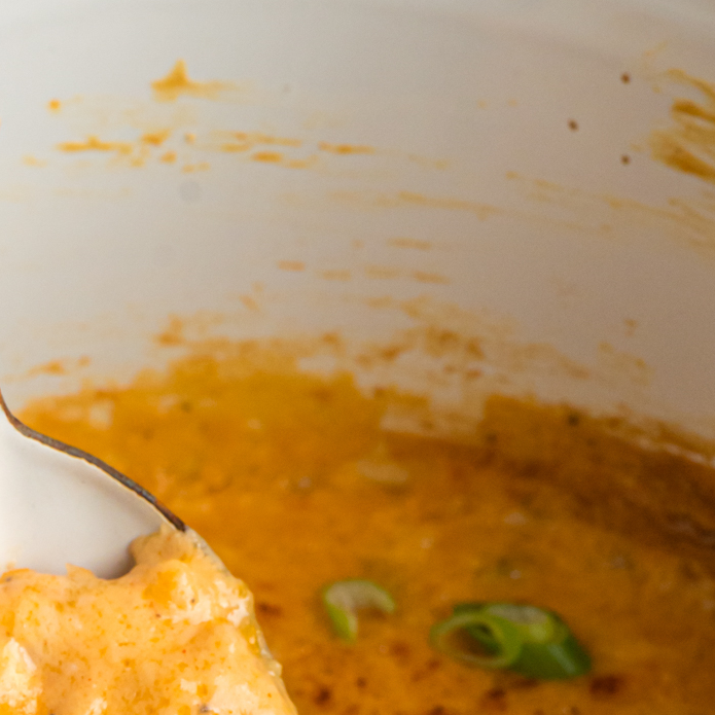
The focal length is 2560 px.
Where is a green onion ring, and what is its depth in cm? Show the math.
Pixel: (511, 640)
Edges: (435, 626), (590, 655)
Apparent size = √((590 - 435)² + (655 - 626)²) = 158 px
Actual size ≈ 1.8 cm
Depth = focal length · actual size / apparent size = 2560 · 1.8 / 158 = 29.2 cm
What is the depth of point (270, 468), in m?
0.317
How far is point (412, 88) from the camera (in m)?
0.291
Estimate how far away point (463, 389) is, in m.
0.314
